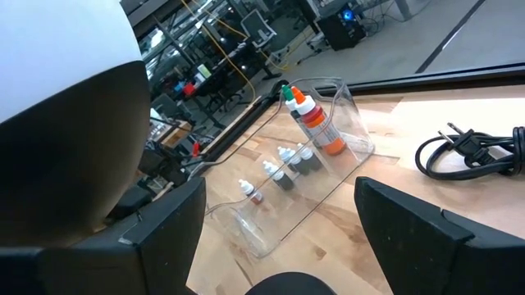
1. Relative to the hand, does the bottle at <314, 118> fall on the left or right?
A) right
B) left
A) right
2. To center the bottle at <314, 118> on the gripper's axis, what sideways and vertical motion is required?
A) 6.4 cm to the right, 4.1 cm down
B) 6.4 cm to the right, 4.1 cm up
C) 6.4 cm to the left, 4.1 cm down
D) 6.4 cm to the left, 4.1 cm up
A) 6.4 cm to the right, 4.1 cm down
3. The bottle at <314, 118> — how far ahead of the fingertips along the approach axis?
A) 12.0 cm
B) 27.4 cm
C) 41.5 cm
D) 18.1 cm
B) 27.4 cm
